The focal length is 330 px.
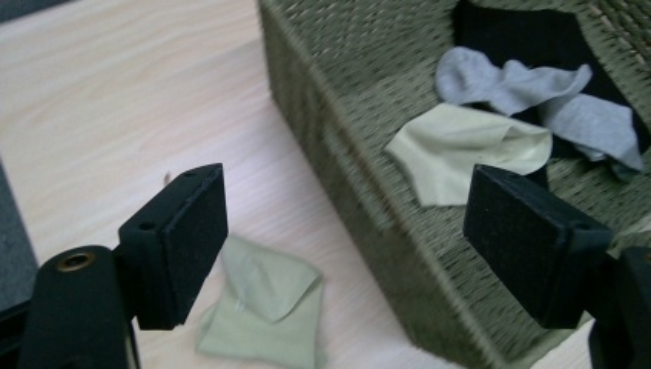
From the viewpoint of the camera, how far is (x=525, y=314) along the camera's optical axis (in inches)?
10.75

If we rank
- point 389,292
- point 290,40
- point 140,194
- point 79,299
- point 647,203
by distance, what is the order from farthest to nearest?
point 647,203 > point 140,194 > point 389,292 > point 290,40 > point 79,299

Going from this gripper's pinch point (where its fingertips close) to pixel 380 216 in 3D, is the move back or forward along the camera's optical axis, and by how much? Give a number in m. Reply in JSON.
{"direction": "forward", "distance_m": 0.105}

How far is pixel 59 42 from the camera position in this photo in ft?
1.040

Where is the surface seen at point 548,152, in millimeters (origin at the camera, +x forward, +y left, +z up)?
(287, -194, 28)

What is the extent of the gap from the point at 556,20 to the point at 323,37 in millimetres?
272

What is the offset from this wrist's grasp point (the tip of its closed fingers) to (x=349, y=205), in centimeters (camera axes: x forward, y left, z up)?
(13.9, -0.8, -1.3)

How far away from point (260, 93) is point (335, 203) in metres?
0.131

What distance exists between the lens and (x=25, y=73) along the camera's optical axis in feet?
1.002

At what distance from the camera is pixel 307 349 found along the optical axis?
0.249 m

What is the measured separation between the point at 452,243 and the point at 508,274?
0.210 metres

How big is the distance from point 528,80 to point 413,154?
0.457ft

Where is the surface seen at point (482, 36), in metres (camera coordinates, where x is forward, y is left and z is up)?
(0.345, -0.164, 0.155)

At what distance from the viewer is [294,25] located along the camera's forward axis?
255 millimetres

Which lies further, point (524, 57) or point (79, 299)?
point (524, 57)

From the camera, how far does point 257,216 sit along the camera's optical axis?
0.933 ft

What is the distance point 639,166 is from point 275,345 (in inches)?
13.79

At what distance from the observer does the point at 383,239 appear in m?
0.215

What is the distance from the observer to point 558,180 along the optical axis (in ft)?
1.027

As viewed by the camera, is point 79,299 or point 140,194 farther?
point 140,194

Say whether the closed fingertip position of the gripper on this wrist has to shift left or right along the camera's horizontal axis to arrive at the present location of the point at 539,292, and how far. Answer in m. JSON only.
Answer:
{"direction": "right", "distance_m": 0.039}

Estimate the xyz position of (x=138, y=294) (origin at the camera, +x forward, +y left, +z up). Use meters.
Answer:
(0.071, 0.040, -0.024)

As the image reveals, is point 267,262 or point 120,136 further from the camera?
point 120,136

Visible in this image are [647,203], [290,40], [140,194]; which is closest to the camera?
[290,40]

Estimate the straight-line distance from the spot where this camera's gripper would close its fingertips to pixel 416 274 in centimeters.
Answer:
9.9

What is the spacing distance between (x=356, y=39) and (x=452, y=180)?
0.159 meters

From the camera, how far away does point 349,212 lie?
258 mm
